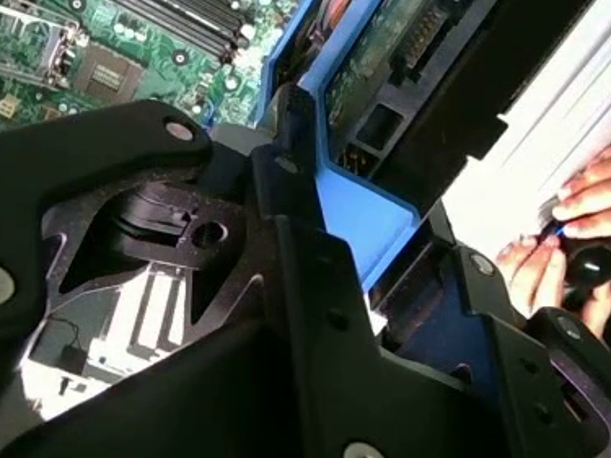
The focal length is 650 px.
Query: I wonder if the spot at (380,445) is further away from the camera than the spot at (235,173).
Result: No.
Query: I wonder if the spot at (227,39) is further away from the camera than the spot at (140,396).
Result: Yes.
Query: I wonder if the spot at (388,408) is further away from the camera than the spot at (114,334).
Result: No.
Query: the depth at the spot at (481,88) (mm)? Digits only.
Result: 125
Query: Report the point-to-point distance between the spot at (380,445) and the spot at (140,396). (Unit: mm) Digits only.
Result: 26
Query: For the log: distance between the spot at (235,173) and the spot at (114,334) (mm)? Digits only.
Result: 354
Query: How much distance lies between the spot at (481,88) and the spot at (388,408), point to point (mm)? Digits only.
Result: 73
